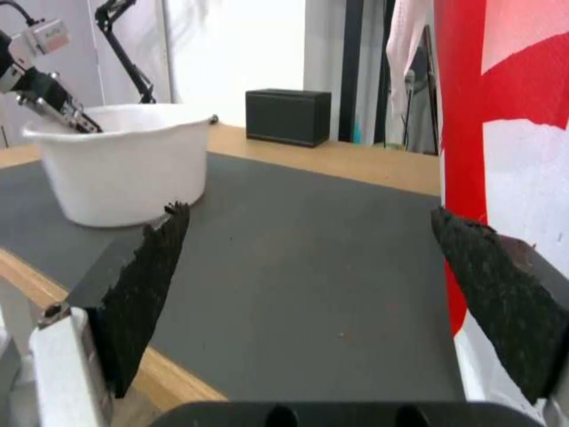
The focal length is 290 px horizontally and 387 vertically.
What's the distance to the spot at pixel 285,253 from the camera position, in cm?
~33.7 cm
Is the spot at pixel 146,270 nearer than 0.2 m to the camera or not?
yep
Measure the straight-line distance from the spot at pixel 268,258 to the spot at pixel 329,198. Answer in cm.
~17.4 cm
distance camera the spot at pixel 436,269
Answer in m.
~0.310 m
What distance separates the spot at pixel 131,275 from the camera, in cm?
~8.4 cm
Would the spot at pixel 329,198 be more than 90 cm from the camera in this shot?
nope
